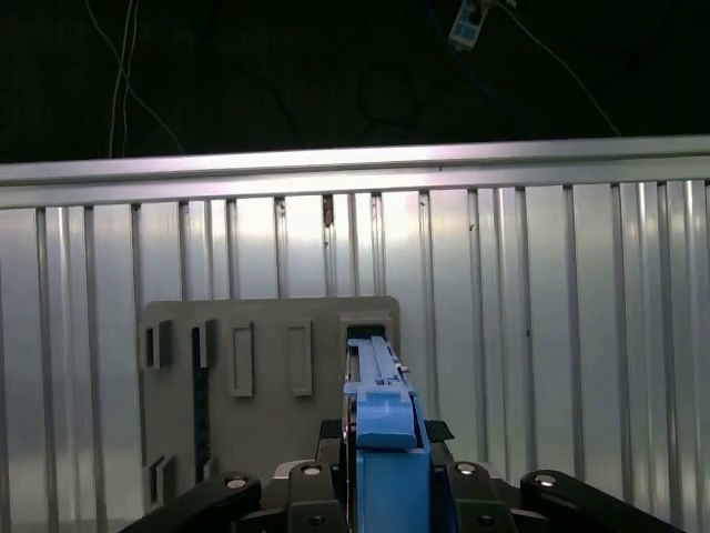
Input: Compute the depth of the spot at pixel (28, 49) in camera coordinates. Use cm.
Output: Its depth is about 120.6 cm.
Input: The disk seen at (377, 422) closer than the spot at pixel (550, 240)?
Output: Yes.
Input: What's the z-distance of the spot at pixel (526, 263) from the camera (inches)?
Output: About 14.3 in from the camera.
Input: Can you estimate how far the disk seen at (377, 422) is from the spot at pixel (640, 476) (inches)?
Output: ~13.6 in
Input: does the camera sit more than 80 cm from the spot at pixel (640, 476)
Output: No.
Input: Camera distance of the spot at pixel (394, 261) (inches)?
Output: That's 14.3 in.
